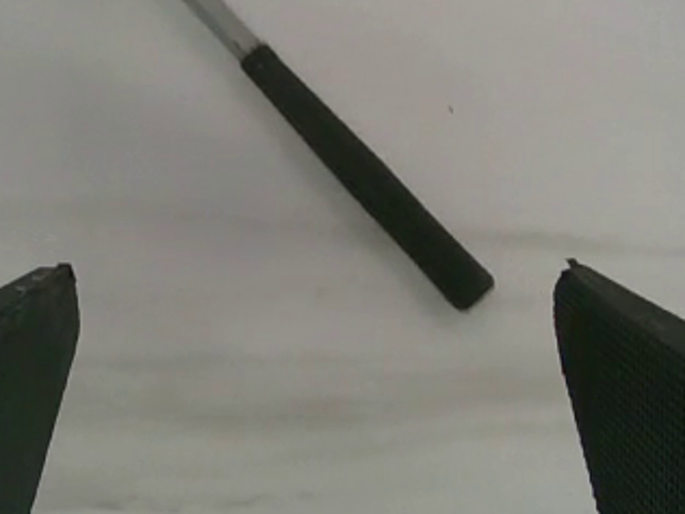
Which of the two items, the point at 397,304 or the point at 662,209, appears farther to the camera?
the point at 662,209

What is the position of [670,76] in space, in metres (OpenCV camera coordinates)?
(0.162, -0.089, 0.415)

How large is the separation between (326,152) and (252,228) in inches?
1.68

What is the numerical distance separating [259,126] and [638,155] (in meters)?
0.175

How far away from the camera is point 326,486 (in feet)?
0.952

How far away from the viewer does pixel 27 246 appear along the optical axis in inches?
11.70

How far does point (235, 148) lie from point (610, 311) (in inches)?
9.05

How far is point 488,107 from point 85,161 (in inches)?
6.94

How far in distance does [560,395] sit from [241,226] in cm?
13.6

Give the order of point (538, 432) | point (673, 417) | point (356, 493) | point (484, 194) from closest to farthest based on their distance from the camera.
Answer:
point (673, 417) → point (356, 493) → point (538, 432) → point (484, 194)

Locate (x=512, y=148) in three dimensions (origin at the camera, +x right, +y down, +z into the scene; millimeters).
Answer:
(74, -48, 371)

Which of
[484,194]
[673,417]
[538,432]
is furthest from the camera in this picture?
[484,194]

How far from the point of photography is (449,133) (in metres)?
0.366

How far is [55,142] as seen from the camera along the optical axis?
12.47 inches

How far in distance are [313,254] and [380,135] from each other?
0.065 m

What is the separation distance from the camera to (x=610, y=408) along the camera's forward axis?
0.418ft

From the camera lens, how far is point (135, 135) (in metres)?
0.326

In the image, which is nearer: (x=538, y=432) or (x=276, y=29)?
(x=538, y=432)

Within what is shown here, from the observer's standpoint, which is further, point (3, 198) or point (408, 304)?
point (408, 304)

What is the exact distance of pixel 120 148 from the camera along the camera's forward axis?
0.322m

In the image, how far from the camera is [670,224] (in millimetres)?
376

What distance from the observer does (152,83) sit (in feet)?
1.109

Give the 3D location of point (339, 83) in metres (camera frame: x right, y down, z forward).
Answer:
(-0.002, -0.075, 0.362)
